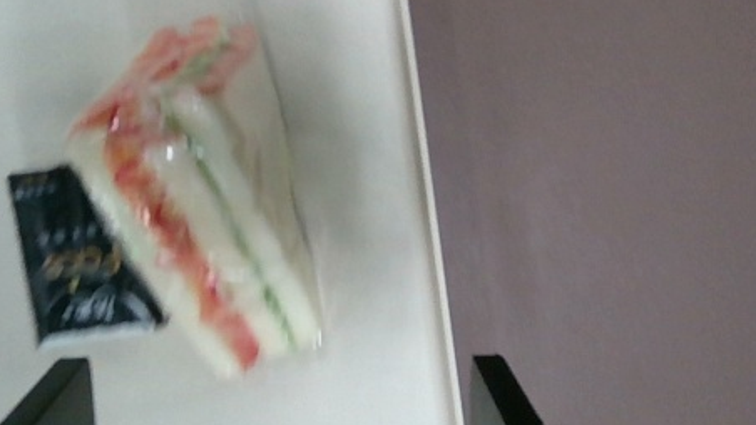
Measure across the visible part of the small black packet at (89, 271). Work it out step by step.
Actual span ≈ 6.8 cm
Endpoints: (69, 165), (101, 331)
Apparent span = √((101 - 69)² + (331 - 165)²) = 169 px
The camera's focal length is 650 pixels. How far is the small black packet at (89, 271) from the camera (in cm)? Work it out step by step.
Distance from the camera = focal length × actual span / apparent span = 650 × 6.8 / 169 = 26.2 cm
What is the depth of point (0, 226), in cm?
28.8
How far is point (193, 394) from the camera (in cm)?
28.5
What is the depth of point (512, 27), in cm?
28.2
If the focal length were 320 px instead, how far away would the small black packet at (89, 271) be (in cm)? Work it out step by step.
Distance from the camera = focal length × actual span / apparent span = 320 × 6.8 / 169 = 12.9 cm
